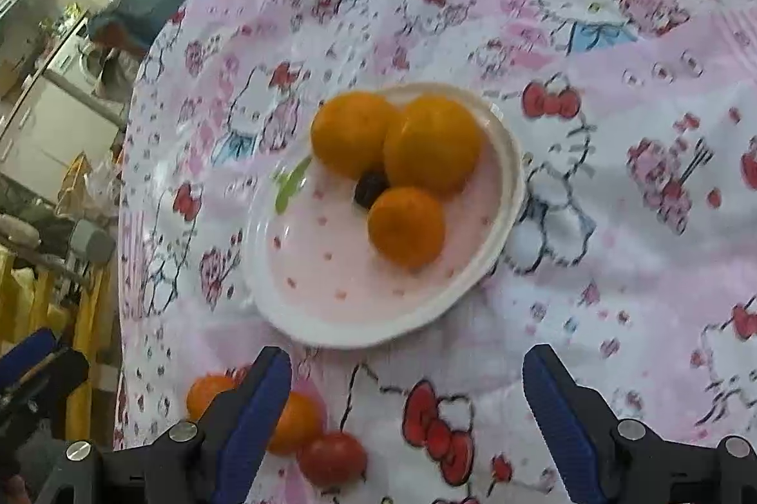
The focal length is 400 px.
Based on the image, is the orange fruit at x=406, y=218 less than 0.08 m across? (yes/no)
Yes
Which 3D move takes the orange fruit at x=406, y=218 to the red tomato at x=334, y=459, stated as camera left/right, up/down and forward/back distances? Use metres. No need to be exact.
0.04 m to the left, 0.13 m down, 0.02 m back
